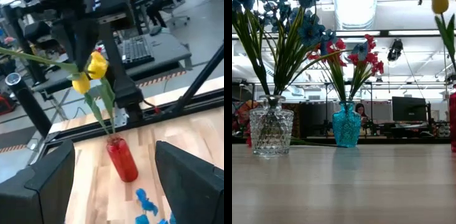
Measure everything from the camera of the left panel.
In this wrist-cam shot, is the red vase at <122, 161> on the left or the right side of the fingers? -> The red vase at <122, 161>? right.
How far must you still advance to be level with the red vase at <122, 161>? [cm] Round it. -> Still 33 cm.
